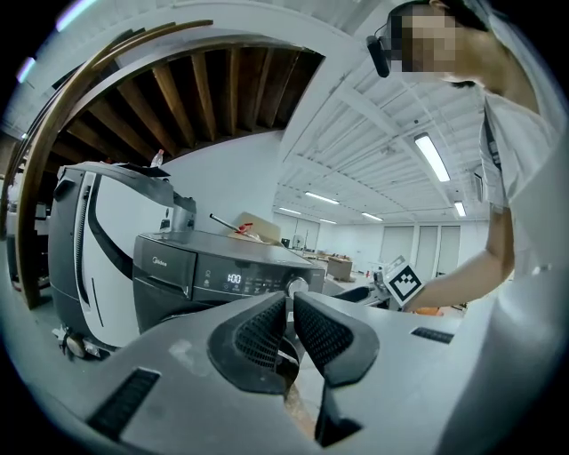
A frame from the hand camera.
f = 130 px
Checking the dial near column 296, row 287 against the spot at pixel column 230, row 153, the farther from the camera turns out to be the spot at pixel column 230, row 153.
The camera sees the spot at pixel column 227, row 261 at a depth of 0.31 m.
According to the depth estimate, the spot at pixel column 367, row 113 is 1.05 m from the camera.
